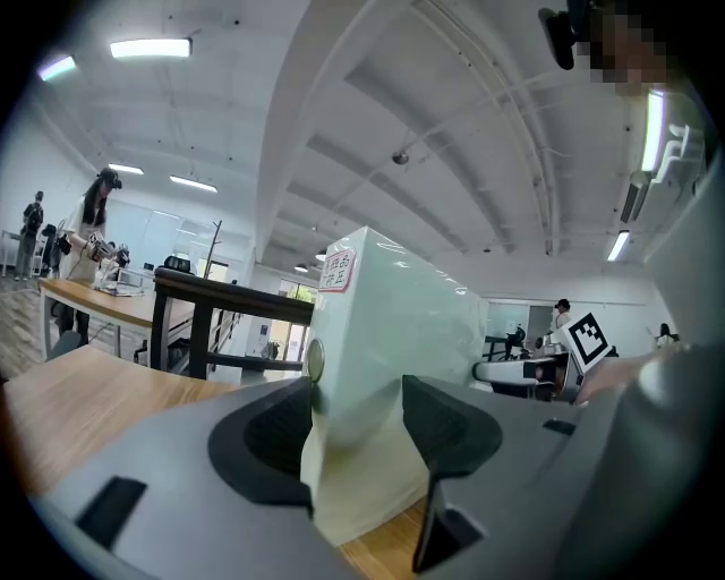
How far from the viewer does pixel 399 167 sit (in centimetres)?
281.4

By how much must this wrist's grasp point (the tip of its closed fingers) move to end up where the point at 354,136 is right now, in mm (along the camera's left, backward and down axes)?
(130, -2194, -2693)

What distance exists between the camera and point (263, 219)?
2939 millimetres

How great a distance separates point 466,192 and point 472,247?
2921mm

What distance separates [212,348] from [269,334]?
6675 millimetres

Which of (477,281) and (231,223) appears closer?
(231,223)

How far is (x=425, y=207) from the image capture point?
384.9 cm

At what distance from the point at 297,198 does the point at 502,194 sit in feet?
15.519

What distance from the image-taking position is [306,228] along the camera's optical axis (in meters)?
5.499

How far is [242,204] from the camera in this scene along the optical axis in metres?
4.096

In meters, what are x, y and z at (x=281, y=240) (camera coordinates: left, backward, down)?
(3.205, -6.380, -2.083)

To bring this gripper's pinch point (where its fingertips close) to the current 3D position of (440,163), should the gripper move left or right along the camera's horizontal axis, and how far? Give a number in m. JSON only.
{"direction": "right", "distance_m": 1.263}

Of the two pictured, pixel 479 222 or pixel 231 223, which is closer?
pixel 479 222

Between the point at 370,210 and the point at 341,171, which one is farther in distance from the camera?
the point at 370,210

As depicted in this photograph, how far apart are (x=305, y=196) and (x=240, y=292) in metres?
4.326

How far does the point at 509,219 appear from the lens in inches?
121.15

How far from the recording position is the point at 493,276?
483.3 cm

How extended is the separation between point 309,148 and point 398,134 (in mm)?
1569

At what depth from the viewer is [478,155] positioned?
78.06 inches

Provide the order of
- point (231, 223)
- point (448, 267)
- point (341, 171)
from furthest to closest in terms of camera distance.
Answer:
1. point (448, 267)
2. point (231, 223)
3. point (341, 171)

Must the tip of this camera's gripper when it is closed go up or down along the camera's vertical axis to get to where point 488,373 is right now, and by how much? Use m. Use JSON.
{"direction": "down", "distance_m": 0.043}

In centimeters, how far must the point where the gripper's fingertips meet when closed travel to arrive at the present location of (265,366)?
59.6

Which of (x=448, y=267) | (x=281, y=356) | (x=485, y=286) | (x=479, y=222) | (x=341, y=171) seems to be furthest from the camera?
(x=281, y=356)

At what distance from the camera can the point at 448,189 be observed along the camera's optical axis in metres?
3.041

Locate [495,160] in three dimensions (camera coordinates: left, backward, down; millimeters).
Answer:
(-2152, -1911, -2123)

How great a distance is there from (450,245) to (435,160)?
340.3 centimetres

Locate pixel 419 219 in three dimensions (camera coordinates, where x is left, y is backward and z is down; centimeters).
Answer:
(-150.0, -408.2, -188.5)
